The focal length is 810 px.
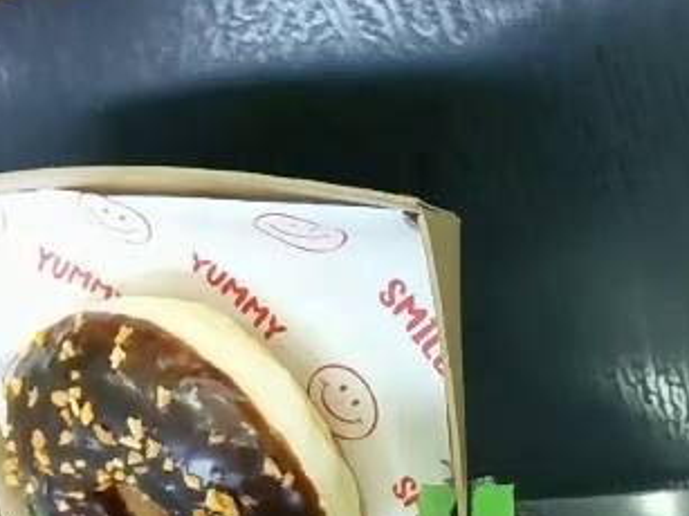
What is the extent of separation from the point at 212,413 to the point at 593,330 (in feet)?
0.391

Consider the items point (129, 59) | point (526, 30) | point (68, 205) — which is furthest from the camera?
point (129, 59)

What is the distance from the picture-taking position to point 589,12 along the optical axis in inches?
7.35

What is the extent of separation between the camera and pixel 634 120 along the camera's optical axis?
0.194m

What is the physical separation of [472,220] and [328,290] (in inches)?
3.07

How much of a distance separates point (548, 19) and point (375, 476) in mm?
116

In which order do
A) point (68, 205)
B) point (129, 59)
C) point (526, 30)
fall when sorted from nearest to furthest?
1. point (68, 205)
2. point (526, 30)
3. point (129, 59)

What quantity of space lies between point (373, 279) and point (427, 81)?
7.8cm

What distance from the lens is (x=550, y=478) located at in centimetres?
24.1

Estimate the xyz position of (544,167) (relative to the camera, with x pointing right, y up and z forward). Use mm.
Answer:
(51, 24, 204)

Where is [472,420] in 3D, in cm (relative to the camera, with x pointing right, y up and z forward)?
(3.8, -4.9, 23.8)

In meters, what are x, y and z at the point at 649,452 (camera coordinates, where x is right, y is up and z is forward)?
(0.092, -0.059, 0.230)

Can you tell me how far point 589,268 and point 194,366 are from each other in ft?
0.378

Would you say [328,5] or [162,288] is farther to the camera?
[328,5]

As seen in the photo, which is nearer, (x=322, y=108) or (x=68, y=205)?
(x=68, y=205)

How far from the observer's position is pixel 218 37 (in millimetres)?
210

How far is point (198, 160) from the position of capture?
0.224 m

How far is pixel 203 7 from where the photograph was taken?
0.681 feet

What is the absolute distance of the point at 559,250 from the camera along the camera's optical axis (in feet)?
0.694

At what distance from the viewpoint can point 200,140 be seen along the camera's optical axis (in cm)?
22.1

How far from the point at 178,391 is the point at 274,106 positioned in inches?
3.68

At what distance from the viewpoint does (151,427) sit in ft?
0.495

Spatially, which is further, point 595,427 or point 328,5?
point 595,427
